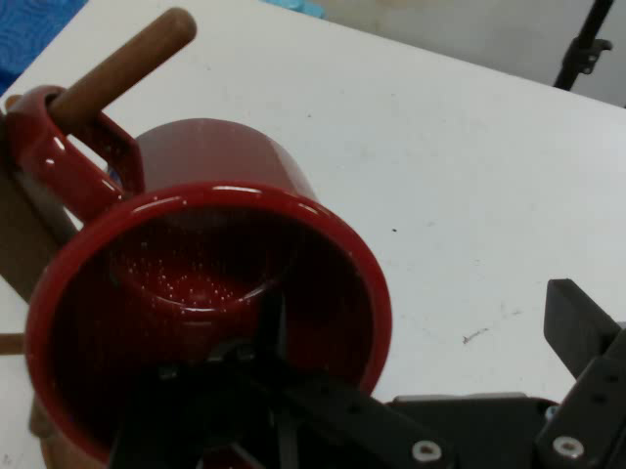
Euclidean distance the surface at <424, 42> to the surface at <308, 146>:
0.677 m.
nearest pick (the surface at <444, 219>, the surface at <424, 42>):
The surface at <444, 219>.
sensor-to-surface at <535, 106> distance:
0.541 m.
